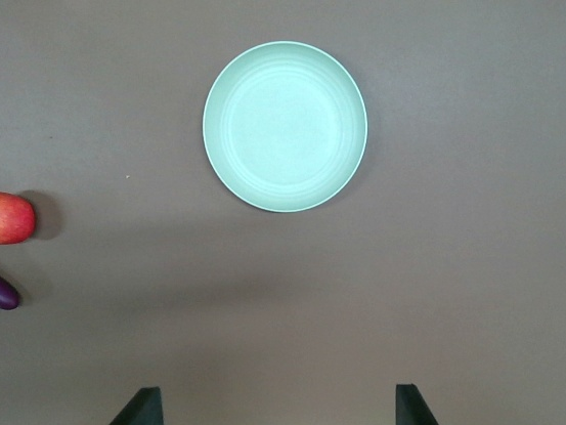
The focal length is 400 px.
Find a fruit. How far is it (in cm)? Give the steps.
Location: (3, 215)
Opposite edges: (5, 193), (5, 243)
Size in the image = 243 - 193 = 50 px
True size: about 6.9 cm
Depth = focal length * true size / size in the image = 400 * 6.9 / 50 = 55.2 cm
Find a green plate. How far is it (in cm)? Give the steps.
Location: (286, 113)
Opposite edges: (225, 67), (343, 185)
Size in the image = sqrt((343 - 225)^2 + (185 - 67)^2) = 167 px
True size: about 22.2 cm
Depth = focal length * true size / size in the image = 400 * 22.2 / 167 = 53.2 cm
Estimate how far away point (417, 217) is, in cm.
59.1
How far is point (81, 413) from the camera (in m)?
0.67
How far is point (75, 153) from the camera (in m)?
0.57
